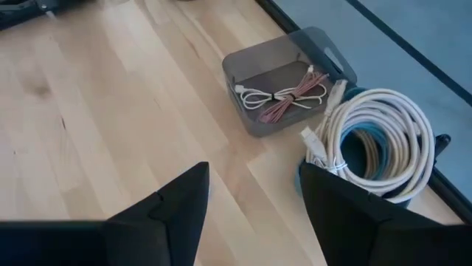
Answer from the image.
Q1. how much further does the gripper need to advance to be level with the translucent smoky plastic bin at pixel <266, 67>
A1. 40.4 centimetres along the approach axis.

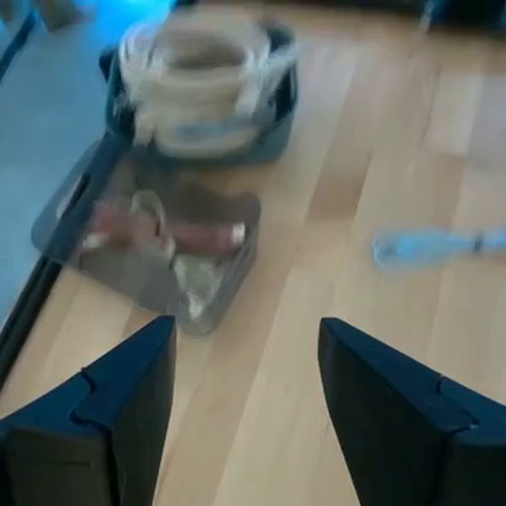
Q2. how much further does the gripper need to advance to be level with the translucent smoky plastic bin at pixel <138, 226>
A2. 39.1 centimetres along the approach axis.

